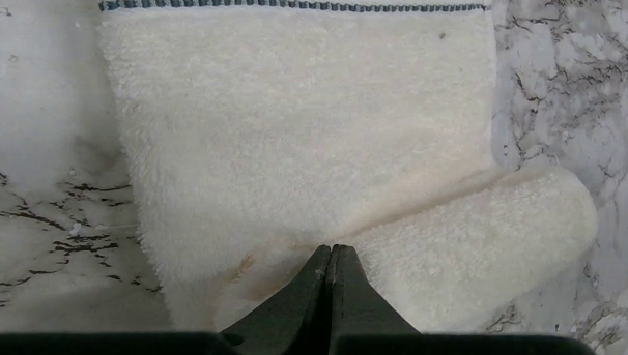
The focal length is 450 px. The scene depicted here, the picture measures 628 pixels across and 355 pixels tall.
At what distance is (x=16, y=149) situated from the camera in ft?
0.386

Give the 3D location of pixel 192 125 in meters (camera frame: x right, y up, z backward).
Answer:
(-0.034, 0.014, -0.131)

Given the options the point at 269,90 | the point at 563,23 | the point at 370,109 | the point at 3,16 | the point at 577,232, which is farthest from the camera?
the point at 563,23

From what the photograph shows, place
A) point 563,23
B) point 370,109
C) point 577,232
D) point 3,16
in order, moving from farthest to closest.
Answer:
point 563,23
point 577,232
point 370,109
point 3,16

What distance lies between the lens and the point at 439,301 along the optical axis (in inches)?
6.19

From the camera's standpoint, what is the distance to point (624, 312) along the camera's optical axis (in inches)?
13.06

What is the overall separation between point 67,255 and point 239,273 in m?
0.047

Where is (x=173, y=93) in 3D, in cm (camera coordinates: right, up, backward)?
(-3.8, 2.3, -12.7)

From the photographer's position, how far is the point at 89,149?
12.6 cm

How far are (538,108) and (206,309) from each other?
20.2 cm

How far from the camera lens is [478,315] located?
6.57 inches

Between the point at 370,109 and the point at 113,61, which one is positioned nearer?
the point at 113,61

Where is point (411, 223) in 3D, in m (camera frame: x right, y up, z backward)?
(0.035, -0.017, -0.159)

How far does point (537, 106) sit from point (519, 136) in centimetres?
2.2

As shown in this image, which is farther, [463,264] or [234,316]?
[463,264]

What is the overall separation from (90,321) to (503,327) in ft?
0.677

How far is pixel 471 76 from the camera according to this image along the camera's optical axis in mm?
185

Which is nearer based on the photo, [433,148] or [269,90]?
[269,90]

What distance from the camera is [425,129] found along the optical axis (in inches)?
6.92

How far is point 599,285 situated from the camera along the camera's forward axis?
0.302 metres

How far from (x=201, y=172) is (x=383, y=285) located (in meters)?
0.069

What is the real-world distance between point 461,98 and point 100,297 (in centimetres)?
14.9

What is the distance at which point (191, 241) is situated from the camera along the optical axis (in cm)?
13.4
